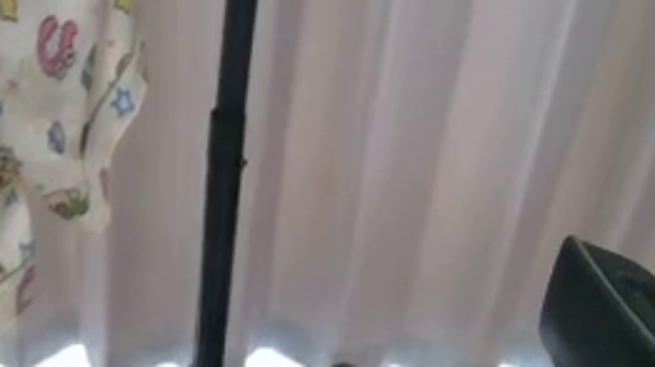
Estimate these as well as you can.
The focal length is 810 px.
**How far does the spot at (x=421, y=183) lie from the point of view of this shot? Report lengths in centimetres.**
136 cm

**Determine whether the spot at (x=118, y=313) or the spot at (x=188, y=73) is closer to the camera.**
The spot at (x=188, y=73)

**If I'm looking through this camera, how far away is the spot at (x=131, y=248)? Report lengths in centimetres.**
136 cm

